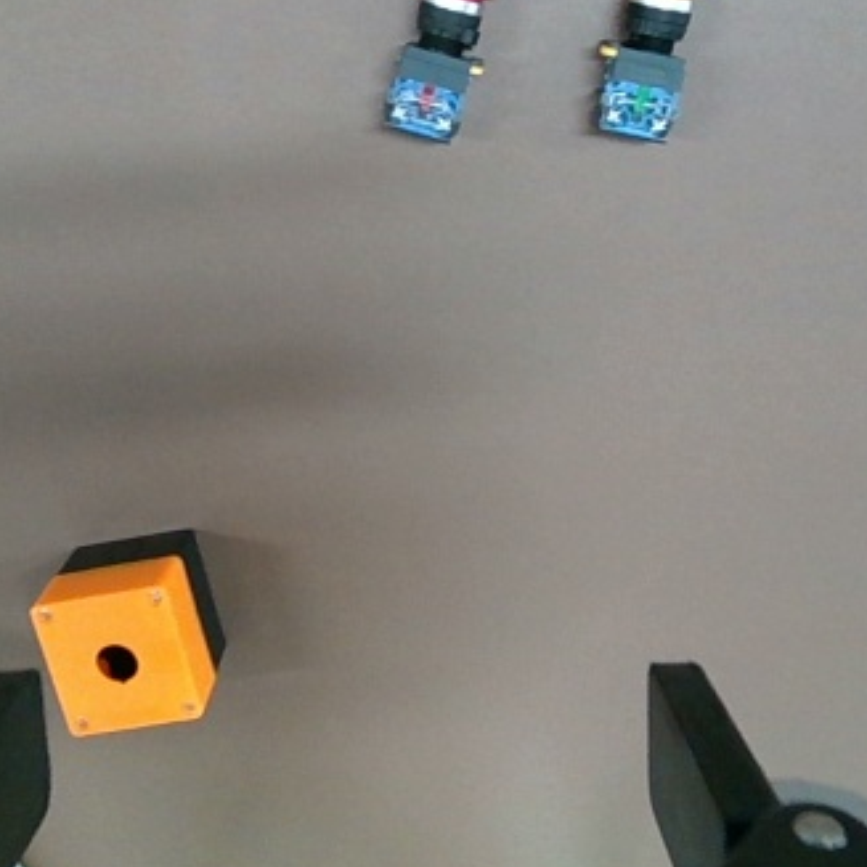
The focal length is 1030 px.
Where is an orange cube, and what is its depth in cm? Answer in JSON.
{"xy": [120, 632], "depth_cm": 51.3}
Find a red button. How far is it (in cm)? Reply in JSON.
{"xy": [441, 46], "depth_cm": 47.4}
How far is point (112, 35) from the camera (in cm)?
49.7
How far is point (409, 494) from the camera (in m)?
0.556
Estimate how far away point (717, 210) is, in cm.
51.0
